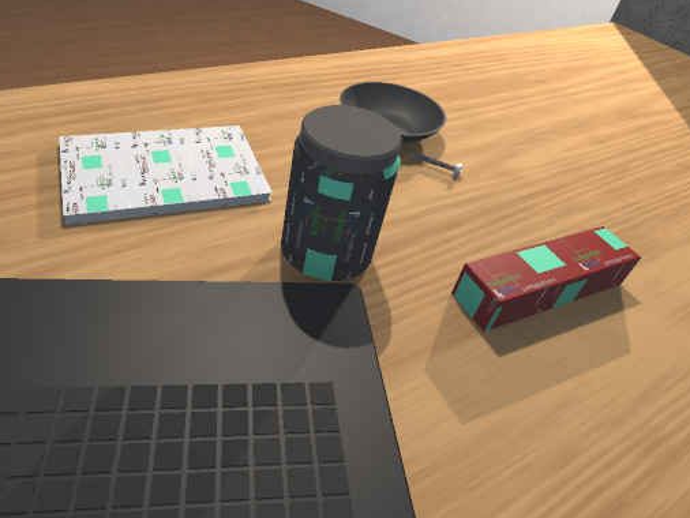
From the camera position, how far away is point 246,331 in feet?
1.241

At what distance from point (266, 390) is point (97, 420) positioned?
0.103 meters

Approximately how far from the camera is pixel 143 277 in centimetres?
41.2

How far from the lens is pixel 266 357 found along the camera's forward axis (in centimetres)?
36.6

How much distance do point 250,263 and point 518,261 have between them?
0.740 ft

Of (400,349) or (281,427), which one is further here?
(400,349)

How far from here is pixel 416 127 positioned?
658 mm

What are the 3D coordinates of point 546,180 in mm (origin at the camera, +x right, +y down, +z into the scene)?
(235, -92, 629)

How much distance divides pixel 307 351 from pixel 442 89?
52.6 centimetres

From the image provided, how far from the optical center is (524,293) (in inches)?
16.67

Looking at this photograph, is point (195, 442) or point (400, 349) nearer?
point (195, 442)

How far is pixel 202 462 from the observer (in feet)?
1.002

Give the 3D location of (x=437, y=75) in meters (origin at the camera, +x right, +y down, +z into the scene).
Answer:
(0.139, -0.278, 0.799)

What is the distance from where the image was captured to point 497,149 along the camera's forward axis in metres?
0.663

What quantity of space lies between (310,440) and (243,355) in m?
0.075

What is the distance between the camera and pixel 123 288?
0.385m

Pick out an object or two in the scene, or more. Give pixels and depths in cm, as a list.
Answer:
- jar [338, 191]: 37.6 cm
- book [157, 173]: 49.2 cm
- box [542, 277]: 44.2 cm
- laptop [137, 425]: 31.3 cm
